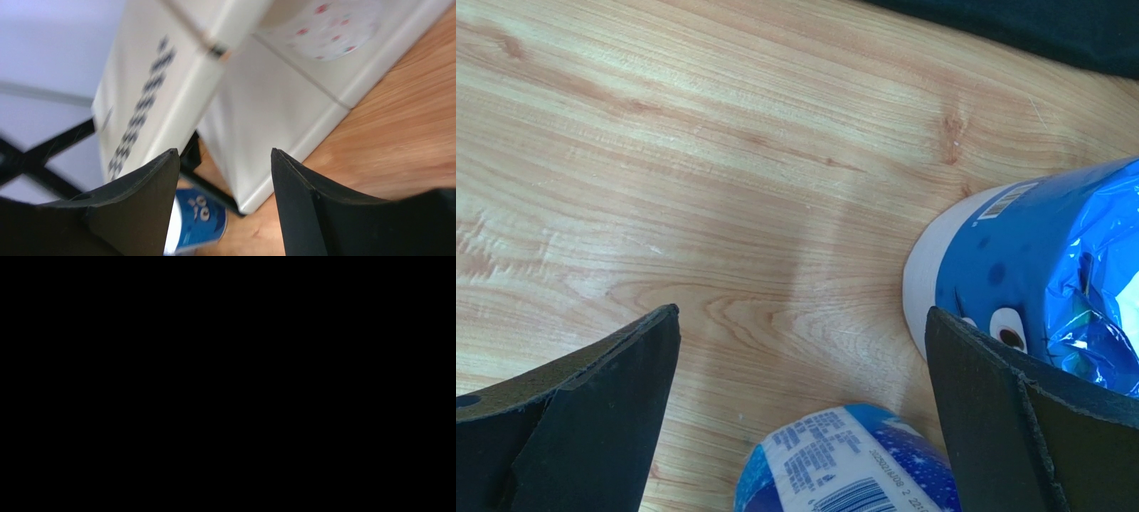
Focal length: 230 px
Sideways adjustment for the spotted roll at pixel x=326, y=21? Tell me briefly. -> About 11.5 cm right, I think.
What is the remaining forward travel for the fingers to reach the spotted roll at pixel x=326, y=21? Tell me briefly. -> Something like 17.5 cm.
